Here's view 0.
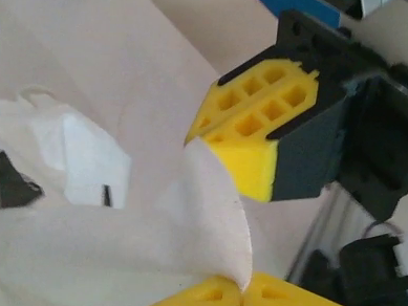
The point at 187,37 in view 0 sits 779mm from the camera.
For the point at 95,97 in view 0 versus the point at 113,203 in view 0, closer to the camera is the point at 113,203 in view 0.
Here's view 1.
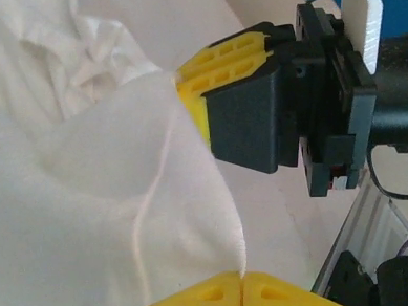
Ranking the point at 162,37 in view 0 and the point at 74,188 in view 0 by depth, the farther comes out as the point at 162,37 in view 0.
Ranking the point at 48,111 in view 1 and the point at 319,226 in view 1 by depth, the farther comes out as the point at 319,226 in view 1.
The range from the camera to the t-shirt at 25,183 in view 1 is 316mm.
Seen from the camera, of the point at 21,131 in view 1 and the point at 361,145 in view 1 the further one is the point at 21,131 in view 1.
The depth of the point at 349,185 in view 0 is 199mm.
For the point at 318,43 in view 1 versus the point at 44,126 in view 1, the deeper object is the point at 44,126 in view 1.
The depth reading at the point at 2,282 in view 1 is 299mm.
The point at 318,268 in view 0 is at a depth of 562mm.
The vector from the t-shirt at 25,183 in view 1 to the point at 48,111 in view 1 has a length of 66mm.
